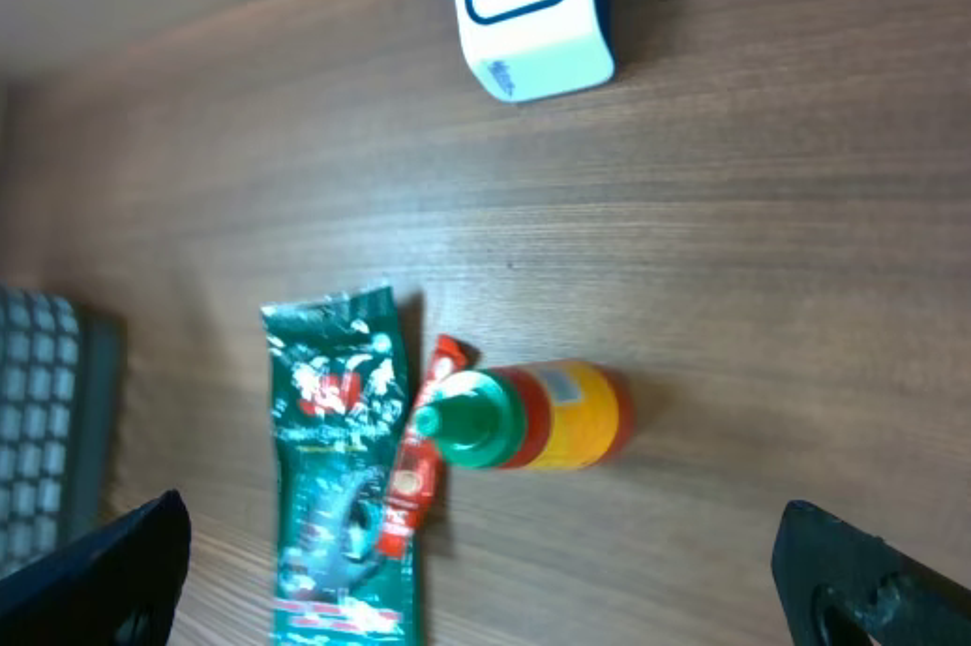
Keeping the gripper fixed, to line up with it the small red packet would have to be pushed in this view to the right.
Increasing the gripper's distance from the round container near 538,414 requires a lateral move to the left.
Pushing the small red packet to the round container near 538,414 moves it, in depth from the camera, closer
